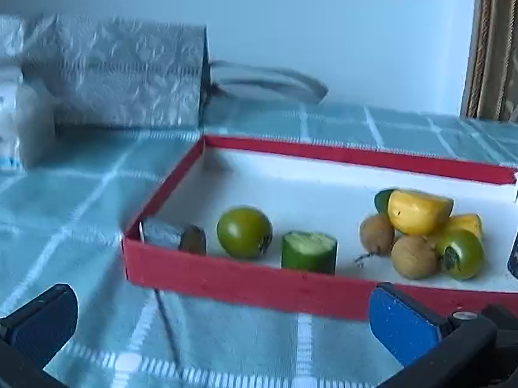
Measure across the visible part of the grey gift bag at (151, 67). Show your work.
Actual span ≈ 11.7 cm
Opposite edges: (150, 126), (152, 22)
Span in the image = √((152 - 150)² + (126 - 22)²) = 104 px
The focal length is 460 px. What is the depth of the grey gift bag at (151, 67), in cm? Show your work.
Distance from the camera = focal length · actual span / span in the image = 460 · 11.7 / 104 = 51.8 cm
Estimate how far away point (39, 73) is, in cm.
48.2
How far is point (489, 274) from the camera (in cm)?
27.9
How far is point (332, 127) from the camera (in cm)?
53.7
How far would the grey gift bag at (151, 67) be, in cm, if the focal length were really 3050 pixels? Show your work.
Distance from the camera = focal length · actual span / span in the image = 3050 · 11.7 / 104 = 343.1 cm
